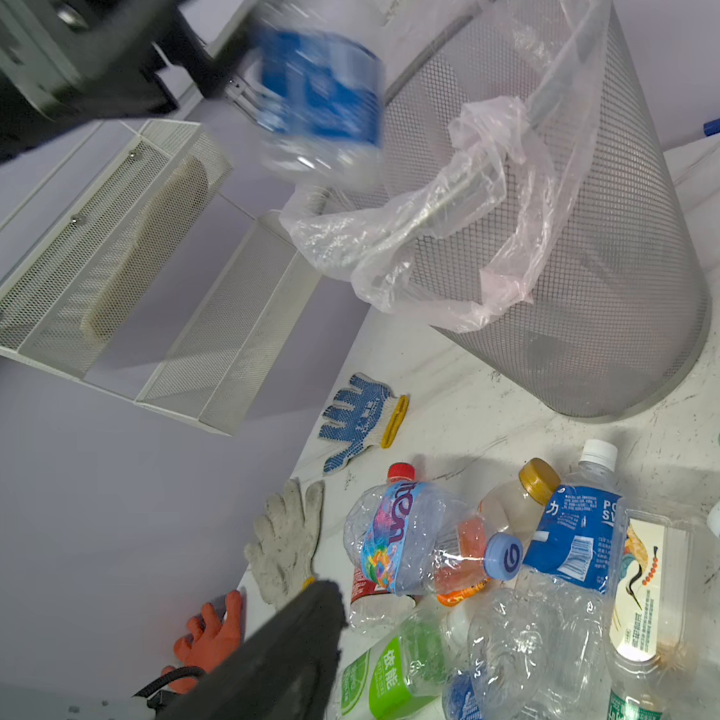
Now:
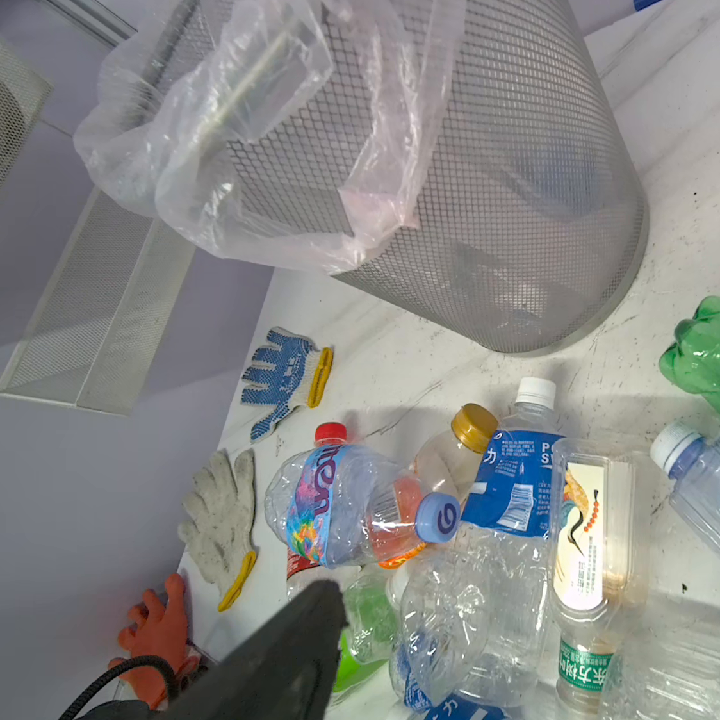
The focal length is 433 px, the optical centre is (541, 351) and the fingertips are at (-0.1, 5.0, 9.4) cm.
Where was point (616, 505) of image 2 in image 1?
[671, 570]
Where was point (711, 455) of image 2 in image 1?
out of view
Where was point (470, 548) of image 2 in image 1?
[530, 590]
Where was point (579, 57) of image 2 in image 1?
[663, 176]
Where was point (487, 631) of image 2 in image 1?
[541, 675]
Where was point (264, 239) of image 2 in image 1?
[417, 302]
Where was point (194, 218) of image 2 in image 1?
[376, 284]
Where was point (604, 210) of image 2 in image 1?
[674, 301]
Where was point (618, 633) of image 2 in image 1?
[668, 692]
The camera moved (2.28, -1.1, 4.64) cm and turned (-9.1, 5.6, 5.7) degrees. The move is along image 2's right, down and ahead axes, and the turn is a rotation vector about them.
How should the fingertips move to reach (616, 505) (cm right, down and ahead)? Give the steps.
In image 1: (671, 570)
Lens distortion: small, but non-square pixels can throw off triangulation
Estimated depth ≈ 25.9 cm
Right of the camera ≈ 4.5 cm
Down from the camera ≈ 8.7 cm
Offset = (right, down, depth) - fingertips = (4.5, 8.7, 25.9) - (-0.1, 5.0, 9.4) = (4.6, 3.7, 16.5) cm
If I closed now, would that point be between the fingertips? no
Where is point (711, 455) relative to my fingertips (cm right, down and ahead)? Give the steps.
In image 1: out of view, so can't triangulate
Estimated depth ≈ 25.1 cm
Right of the camera ≈ 9.9 cm
Down from the camera ≈ 5.6 cm
Offset = (right, down, depth) - fingertips = (9.9, 5.6, 25.1) - (-0.1, 5.0, 9.4) = (10.0, 0.6, 15.7) cm
If I closed now, would that point be between the fingertips? no
